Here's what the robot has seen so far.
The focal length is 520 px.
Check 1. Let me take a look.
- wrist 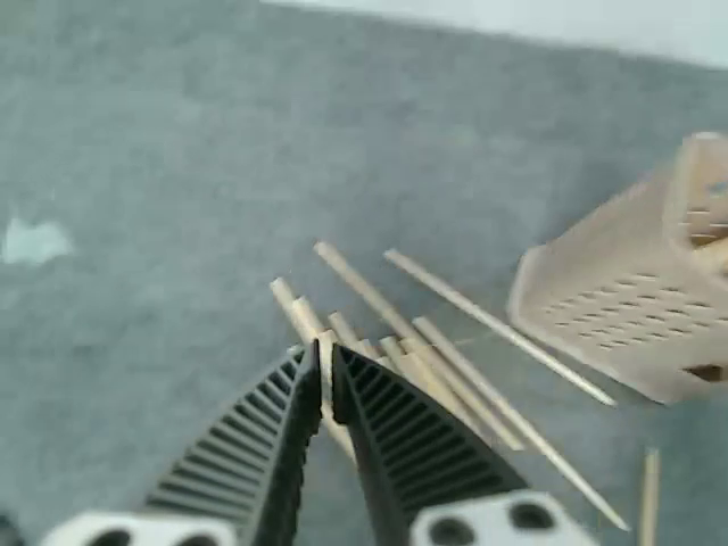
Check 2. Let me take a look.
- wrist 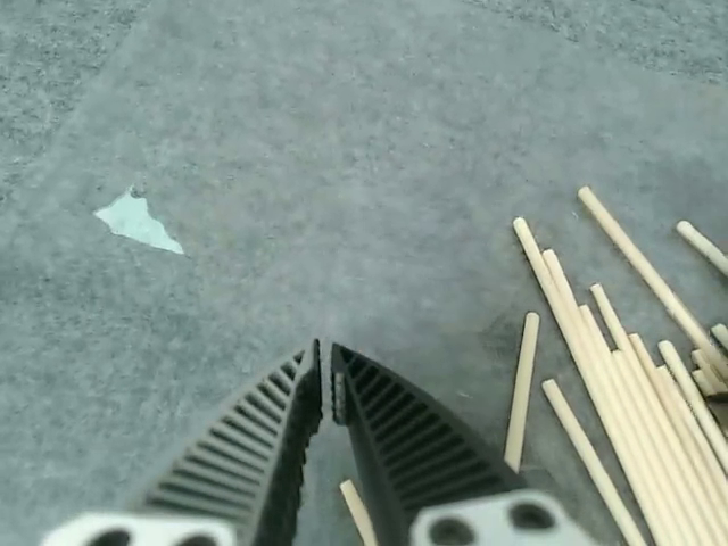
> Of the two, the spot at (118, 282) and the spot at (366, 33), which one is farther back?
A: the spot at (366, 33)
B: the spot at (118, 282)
A
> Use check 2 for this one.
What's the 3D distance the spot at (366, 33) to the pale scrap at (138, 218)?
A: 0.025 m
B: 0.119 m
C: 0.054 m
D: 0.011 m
B
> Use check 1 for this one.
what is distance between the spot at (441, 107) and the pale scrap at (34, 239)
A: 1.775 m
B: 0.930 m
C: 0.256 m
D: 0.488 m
C
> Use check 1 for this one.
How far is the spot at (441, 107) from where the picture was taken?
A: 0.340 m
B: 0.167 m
A
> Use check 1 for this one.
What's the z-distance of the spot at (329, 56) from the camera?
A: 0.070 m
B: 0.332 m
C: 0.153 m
B
